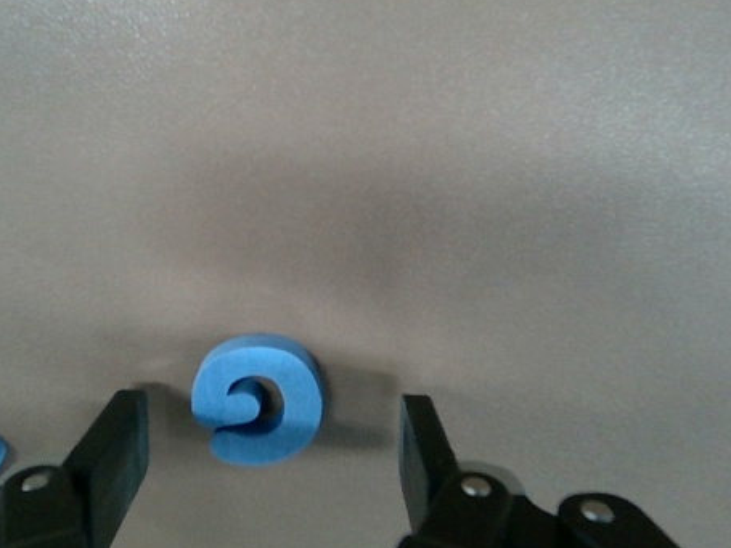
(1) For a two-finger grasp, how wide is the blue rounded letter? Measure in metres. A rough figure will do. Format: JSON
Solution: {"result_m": 0.03}
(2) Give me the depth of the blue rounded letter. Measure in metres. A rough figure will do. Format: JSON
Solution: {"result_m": 0.15}
